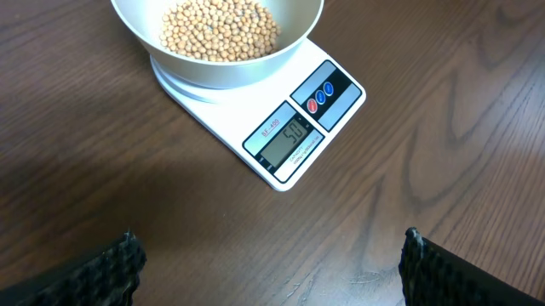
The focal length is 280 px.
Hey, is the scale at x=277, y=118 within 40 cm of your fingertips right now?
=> yes
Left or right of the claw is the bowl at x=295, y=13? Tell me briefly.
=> Easy: right.
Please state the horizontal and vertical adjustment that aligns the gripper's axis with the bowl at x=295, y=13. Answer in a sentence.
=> Move the gripper 2.0 cm right and 7.6 cm up.
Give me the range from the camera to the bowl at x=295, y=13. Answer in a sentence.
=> It's about 25.7 cm away.
